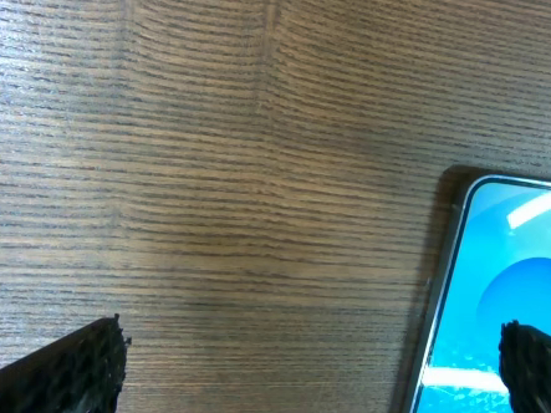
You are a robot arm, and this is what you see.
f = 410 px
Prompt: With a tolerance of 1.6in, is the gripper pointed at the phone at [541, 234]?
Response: no

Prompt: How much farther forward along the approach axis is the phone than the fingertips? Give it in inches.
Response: roughly 1.9in

